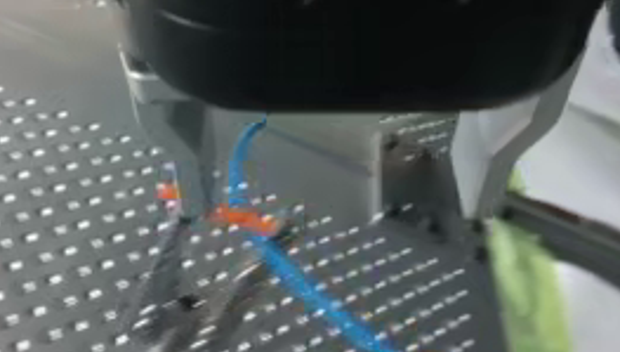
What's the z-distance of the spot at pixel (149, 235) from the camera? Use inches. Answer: Somewhere near 15.5 in.
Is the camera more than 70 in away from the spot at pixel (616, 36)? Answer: No
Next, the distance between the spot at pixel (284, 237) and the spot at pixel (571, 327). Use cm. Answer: That's roughly 21.3 cm.
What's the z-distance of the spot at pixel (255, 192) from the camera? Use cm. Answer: Estimated at 45.8 cm.
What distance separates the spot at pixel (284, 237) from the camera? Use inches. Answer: Somewhere near 17.2 in.
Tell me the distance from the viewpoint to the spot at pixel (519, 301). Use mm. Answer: Roughly 494 mm.
